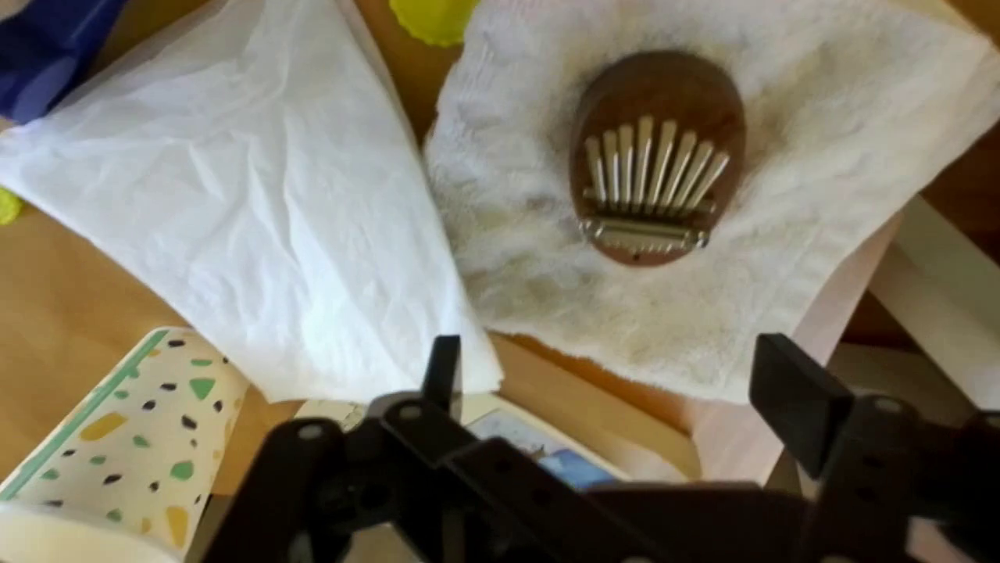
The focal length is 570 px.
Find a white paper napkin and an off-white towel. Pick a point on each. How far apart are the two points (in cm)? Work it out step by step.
White paper napkin: at (290, 202), depth ~ 22.8 cm
Off-white towel: at (609, 313), depth ~ 22.1 cm
Difference in the image plane ~ 13.3 cm
Depth difference = 22.8 - 22.1 = 0.7 cm
Straight-line distance = sqrt(difference in the image plane**2 + depth difference**2) = sqrt(13.3**2 + 0.7**2) = 13.3 cm
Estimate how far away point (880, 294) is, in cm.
28.2
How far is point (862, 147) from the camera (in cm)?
16.9
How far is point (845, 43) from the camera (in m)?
0.155
